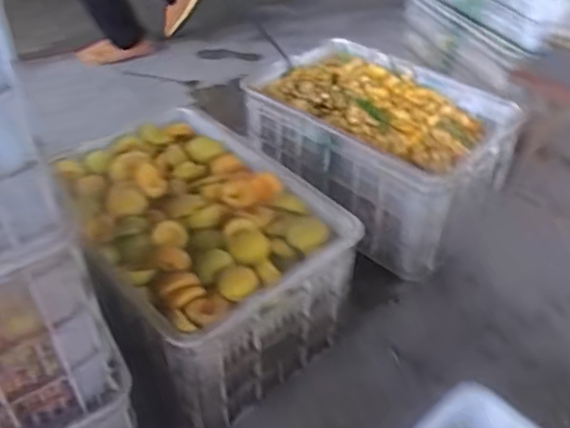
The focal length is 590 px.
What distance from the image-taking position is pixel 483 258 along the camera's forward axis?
3.989 ft

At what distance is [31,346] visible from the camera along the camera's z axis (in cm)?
59.7

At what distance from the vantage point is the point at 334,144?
47.54 inches

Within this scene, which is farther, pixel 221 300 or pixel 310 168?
pixel 310 168

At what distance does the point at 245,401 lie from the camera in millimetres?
977

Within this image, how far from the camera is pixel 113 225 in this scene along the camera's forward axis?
0.97 m

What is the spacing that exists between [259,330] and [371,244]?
1.440 feet

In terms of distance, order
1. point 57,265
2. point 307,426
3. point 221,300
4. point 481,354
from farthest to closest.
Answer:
1. point 481,354
2. point 307,426
3. point 221,300
4. point 57,265

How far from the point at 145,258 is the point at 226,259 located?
0.12 m

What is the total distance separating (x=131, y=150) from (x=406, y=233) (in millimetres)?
559

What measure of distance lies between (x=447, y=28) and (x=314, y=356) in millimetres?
1082

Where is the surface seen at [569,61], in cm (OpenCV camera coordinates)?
(67.4, -36.2, 139.7)

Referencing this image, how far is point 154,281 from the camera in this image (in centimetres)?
88.8

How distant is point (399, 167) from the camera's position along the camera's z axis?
43.57 inches

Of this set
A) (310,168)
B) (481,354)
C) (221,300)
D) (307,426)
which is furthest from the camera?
(310,168)

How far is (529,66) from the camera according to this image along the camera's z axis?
4.397ft

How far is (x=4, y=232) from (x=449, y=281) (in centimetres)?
88.5

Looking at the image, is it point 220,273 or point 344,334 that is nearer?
point 220,273

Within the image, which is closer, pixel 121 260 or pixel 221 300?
pixel 221 300

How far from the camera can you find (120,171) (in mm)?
1063

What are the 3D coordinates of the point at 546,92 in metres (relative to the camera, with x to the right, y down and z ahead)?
(0.600, -0.279, 1.357)

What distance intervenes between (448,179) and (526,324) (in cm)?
32.5

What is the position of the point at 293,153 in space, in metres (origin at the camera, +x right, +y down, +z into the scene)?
(0.018, -0.136, 1.315)
